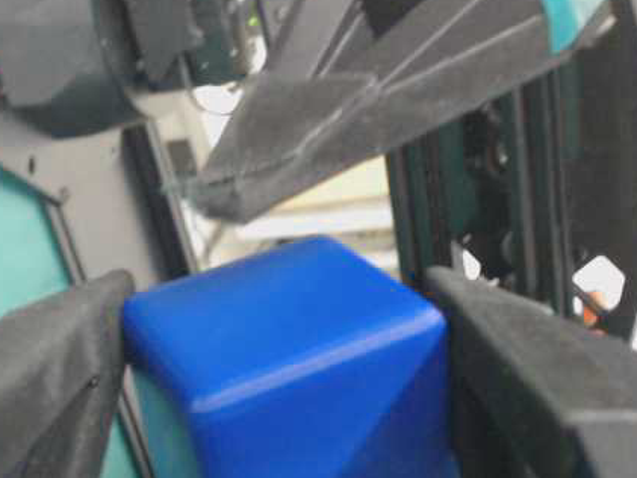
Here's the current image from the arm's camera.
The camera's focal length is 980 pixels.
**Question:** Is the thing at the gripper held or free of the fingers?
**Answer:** Looks held between the fingers

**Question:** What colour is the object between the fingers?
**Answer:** It's bright blue.

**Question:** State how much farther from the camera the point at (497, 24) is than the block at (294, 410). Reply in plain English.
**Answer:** 5.0 cm more distance.

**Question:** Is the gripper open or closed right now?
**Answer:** It's partly open, with the fingers apart on either side of an object.

